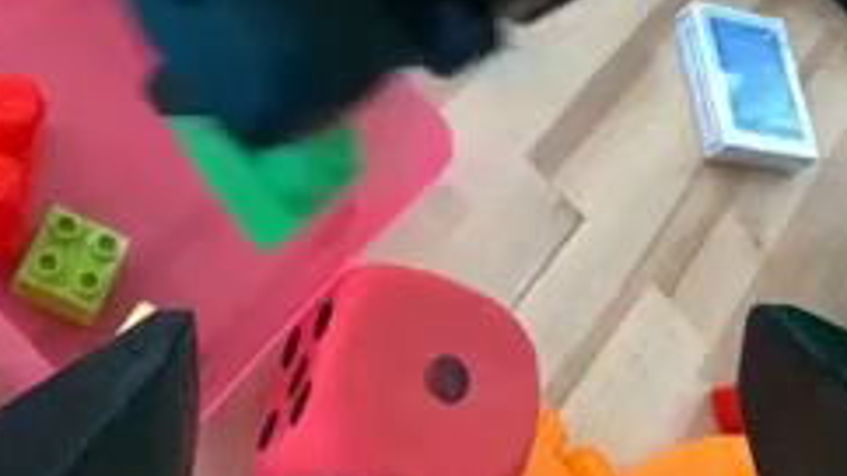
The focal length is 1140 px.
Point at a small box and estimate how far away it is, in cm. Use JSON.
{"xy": [736, 57], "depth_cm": 62.9}
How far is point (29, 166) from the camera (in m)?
0.420
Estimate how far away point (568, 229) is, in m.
0.548
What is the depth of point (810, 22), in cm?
70.1
